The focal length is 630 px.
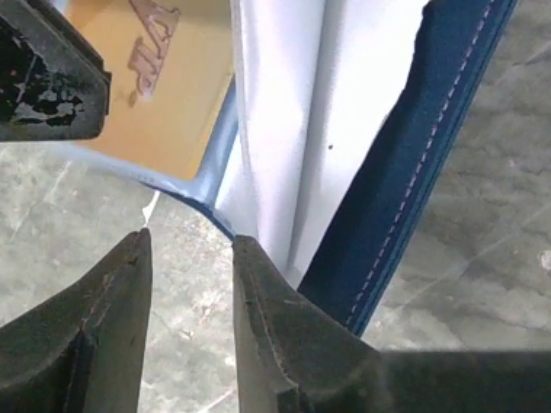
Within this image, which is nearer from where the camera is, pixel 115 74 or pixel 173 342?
pixel 115 74

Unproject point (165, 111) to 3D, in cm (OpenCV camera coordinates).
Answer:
(-3.6, -3.1, 20.0)

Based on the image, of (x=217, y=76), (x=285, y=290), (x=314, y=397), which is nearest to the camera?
(x=314, y=397)

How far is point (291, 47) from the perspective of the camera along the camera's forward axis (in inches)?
6.60

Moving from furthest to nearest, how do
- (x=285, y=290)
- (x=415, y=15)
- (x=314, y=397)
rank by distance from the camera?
(x=415, y=15)
(x=285, y=290)
(x=314, y=397)

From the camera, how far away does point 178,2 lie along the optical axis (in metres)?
0.19

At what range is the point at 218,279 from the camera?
216mm

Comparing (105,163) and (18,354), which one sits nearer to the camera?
(18,354)

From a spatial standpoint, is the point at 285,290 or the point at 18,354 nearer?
the point at 18,354

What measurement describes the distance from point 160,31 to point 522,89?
0.350ft

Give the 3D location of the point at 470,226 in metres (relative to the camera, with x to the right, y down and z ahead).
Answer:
(0.055, 0.005, 0.186)

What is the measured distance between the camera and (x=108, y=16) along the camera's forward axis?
19.2 cm

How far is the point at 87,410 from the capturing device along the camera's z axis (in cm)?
7.7

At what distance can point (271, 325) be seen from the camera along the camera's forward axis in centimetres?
9.1

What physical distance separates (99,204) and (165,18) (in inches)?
3.00

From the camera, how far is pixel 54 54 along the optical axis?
10.9 centimetres

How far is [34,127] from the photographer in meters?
0.12

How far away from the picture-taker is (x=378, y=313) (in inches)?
7.80

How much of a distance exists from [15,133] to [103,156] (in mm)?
96

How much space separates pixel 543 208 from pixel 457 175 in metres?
0.02

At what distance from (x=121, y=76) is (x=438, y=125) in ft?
0.35

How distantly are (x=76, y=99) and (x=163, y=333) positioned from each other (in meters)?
0.13

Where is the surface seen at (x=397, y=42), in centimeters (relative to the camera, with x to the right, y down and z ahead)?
(2.8, -3.8, 14.6)
